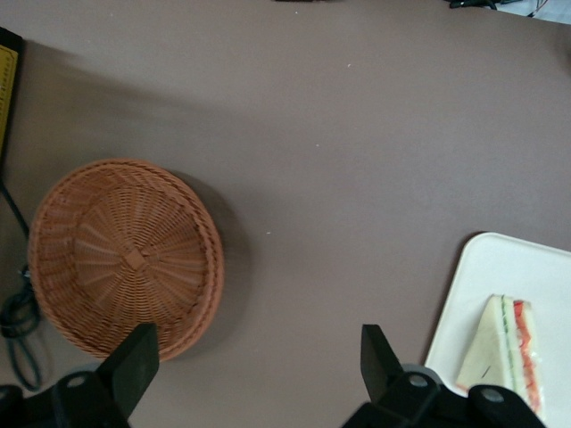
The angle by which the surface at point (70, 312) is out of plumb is 34 deg.
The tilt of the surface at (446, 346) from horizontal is 3 deg.
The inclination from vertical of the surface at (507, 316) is 43 deg.
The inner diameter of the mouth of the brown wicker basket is 27.0 cm.
